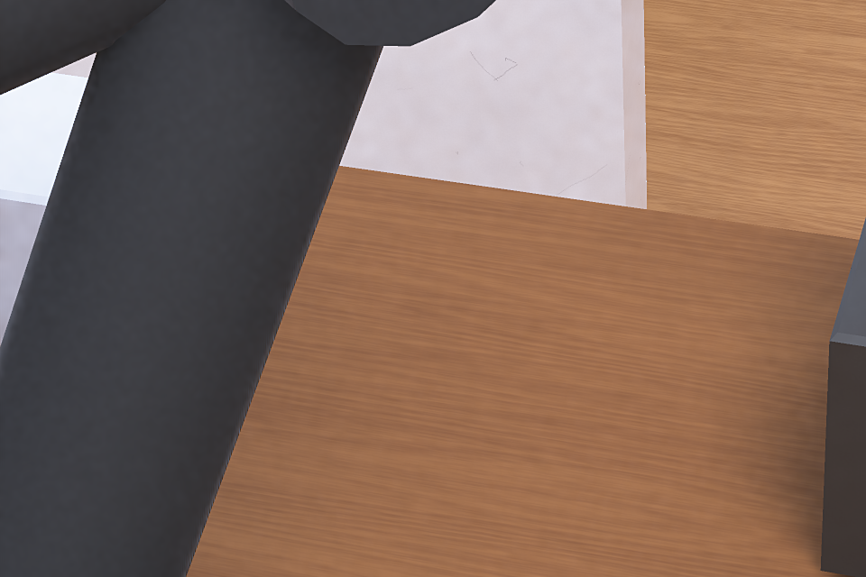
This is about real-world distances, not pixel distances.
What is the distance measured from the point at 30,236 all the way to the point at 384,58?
758mm

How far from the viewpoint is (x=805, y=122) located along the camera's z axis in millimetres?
2212

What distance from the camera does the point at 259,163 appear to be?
2.126ft

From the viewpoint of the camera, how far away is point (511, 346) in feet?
3.368

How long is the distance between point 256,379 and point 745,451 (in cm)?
32.2

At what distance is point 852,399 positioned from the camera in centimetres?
88.7

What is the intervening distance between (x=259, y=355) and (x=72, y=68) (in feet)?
3.720

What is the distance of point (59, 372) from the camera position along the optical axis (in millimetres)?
674

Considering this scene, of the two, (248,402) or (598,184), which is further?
(598,184)

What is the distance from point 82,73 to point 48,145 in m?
0.818

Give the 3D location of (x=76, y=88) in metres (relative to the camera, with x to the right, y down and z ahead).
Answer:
(-0.119, -0.066, 1.007)

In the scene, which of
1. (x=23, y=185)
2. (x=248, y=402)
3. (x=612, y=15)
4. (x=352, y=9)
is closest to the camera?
(x=352, y=9)

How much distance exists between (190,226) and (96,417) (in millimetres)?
52

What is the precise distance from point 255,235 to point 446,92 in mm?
1071

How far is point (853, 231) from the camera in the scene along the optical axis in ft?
6.952

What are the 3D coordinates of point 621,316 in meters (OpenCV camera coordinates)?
(0.064, 0.010, 1.034)

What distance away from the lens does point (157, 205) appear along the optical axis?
65.1 centimetres

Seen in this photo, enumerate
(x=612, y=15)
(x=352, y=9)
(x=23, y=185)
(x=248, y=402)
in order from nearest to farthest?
1. (x=352, y=9)
2. (x=248, y=402)
3. (x=23, y=185)
4. (x=612, y=15)

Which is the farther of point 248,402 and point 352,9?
point 248,402

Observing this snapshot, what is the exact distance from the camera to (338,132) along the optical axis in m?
0.658

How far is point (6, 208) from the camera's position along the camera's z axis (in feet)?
3.188

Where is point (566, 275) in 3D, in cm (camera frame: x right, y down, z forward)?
(4.7, -0.5, 105.2)
